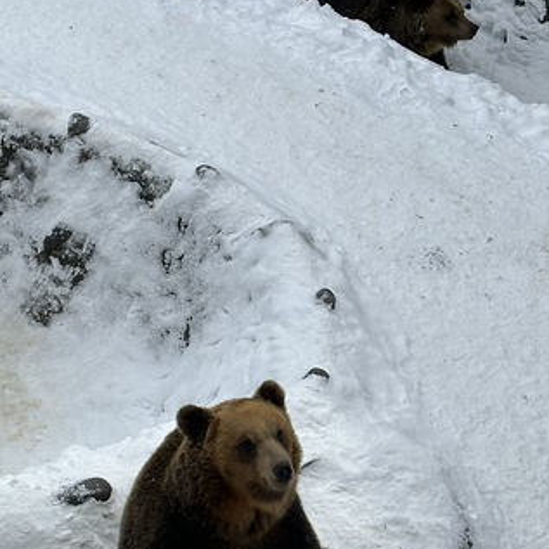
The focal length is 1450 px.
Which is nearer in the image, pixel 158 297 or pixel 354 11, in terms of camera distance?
pixel 158 297

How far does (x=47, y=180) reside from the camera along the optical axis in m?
7.54

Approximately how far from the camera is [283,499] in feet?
14.4

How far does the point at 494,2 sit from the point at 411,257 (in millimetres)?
4600

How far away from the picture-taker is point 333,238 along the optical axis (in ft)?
23.9

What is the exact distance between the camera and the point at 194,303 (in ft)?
23.4

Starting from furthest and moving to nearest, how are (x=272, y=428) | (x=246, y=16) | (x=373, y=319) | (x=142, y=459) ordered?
(x=246, y=16) > (x=373, y=319) > (x=142, y=459) > (x=272, y=428)

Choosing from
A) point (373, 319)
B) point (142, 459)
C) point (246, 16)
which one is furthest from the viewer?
point (246, 16)

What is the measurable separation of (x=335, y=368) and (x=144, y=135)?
1994mm

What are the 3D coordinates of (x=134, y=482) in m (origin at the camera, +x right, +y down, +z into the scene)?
(-0.50, 0.73, 5.10)

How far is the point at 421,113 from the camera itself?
27.7 ft

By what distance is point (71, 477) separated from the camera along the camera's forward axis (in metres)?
5.39

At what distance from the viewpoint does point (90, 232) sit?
7428mm

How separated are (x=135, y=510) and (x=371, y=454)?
1.41 m

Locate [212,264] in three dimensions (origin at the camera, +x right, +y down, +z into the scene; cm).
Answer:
(-31, -5, 712)

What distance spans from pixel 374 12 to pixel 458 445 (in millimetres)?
4895

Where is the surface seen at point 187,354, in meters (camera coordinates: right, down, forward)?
(-0.42, 0.39, 7.00)

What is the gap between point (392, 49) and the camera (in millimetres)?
9086

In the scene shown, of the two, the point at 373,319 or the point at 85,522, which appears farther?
the point at 373,319

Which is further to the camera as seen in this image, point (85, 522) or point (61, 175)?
point (61, 175)

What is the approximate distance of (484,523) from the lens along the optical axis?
5818mm

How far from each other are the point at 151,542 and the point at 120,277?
299 centimetres

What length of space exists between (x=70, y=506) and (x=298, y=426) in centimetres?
113
